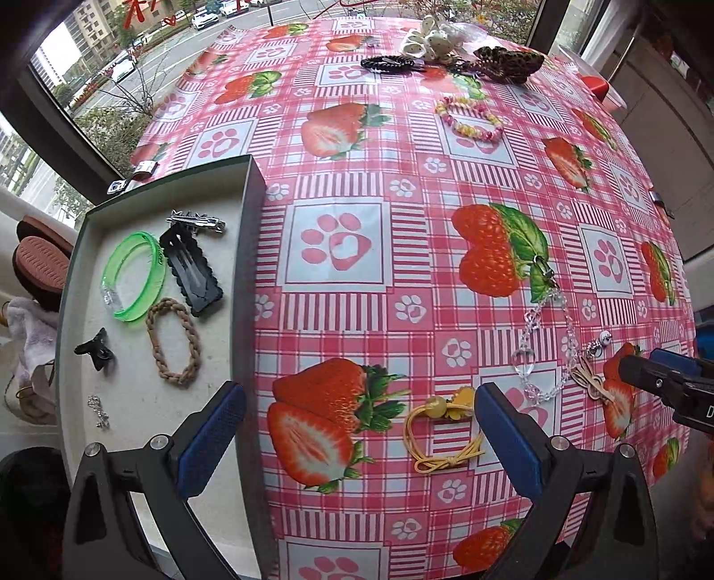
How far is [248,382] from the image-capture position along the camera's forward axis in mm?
151

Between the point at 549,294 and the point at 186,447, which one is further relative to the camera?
the point at 549,294

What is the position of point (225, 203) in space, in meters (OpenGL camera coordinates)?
(-0.107, 0.081, -0.190)

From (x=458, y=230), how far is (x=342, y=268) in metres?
0.088

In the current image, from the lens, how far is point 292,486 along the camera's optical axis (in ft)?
0.475

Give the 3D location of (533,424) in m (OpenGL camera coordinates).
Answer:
(0.059, -0.041, -0.073)

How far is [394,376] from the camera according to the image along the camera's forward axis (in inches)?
6.37

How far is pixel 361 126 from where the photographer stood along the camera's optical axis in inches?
8.48

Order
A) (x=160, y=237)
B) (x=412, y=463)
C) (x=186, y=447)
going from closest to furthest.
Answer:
(x=186, y=447)
(x=412, y=463)
(x=160, y=237)

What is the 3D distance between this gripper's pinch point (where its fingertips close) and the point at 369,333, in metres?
0.042

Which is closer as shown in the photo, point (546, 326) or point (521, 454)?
point (521, 454)

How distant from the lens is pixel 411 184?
0.645ft

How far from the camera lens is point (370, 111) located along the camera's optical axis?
0.221 metres

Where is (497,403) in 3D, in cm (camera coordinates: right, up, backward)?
(5.2, -3.7, -8.9)

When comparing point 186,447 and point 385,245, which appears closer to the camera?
point 186,447

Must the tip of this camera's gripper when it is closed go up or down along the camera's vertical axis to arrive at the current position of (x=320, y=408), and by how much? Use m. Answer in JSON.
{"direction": "down", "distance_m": 0.028}

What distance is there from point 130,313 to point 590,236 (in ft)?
1.314

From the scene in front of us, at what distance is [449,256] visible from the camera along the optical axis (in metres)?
0.181

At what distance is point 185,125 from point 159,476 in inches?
14.50

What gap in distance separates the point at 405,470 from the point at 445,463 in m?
0.026

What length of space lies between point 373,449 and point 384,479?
2.2 cm

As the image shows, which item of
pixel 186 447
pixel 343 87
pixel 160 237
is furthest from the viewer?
pixel 343 87

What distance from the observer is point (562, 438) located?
0.208ft

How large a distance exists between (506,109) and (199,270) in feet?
1.186

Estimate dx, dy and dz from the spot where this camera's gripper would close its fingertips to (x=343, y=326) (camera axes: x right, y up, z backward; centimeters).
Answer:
(-1.0, 2.1, -3.9)

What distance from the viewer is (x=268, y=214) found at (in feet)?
0.632

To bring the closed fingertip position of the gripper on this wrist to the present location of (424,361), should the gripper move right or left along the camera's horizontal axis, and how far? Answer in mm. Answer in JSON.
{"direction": "right", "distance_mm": 40}
